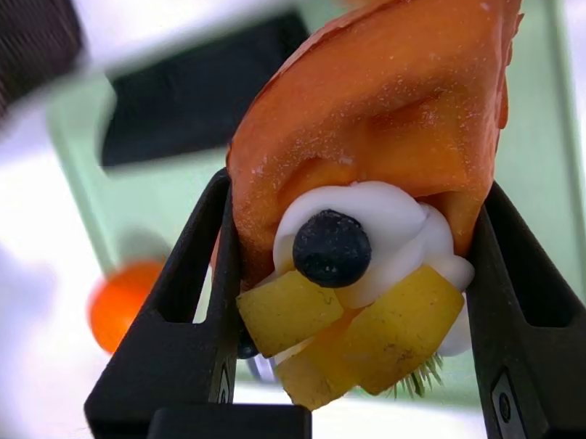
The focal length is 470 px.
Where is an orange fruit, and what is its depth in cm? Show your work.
Location: (118, 297)
Edges: (94, 338), (139, 262)
Size in the image = √((139 − 94)² + (338 − 262)²) = 88 px
Physical size ≈ 6.4 cm
Distance = focal length × physical size ÷ size in the image = 470 × 6.4 ÷ 88 = 34.2 cm
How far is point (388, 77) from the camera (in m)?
0.09
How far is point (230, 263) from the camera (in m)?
0.10
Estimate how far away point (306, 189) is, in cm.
9.9
